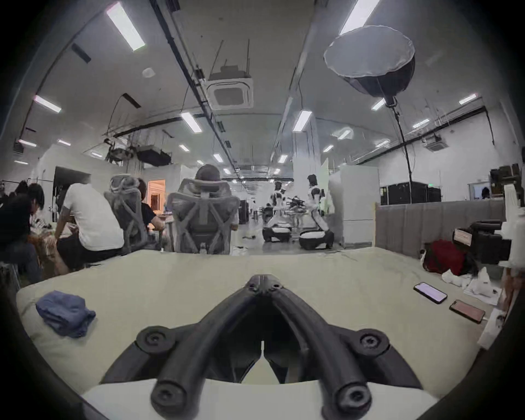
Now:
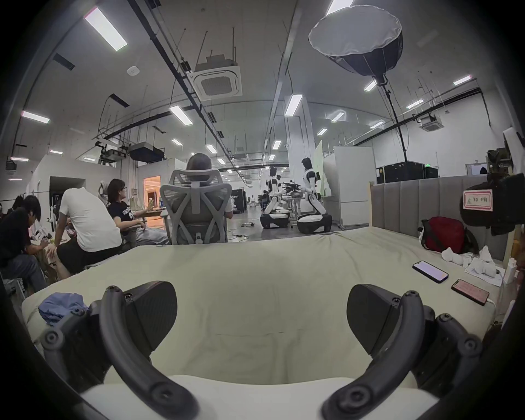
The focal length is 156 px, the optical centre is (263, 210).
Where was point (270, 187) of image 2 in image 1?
[274, 202]
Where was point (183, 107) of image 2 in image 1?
[194, 114]
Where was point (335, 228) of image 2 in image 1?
[336, 245]
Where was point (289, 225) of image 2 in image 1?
[291, 240]
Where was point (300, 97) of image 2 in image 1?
[309, 113]
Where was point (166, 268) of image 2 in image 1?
[169, 277]
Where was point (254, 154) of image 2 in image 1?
[260, 166]
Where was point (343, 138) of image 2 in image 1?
[349, 155]
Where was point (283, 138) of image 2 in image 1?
[290, 153]
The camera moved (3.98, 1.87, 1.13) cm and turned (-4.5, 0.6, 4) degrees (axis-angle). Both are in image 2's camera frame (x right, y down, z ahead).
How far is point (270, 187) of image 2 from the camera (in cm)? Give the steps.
In image 1: (274, 202)
Lens distortion: small
With the camera's turn undone = (274, 202) rotated by (4.5, -0.6, -4) degrees = (271, 189)
Disparity in y = 189 - 187 = 2 px, too small to triangulate
Depth ≈ 383.9 cm
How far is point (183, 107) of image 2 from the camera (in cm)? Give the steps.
In image 1: (194, 114)
Lens distortion: too large to triangulate
Depth ≈ 372.7 cm
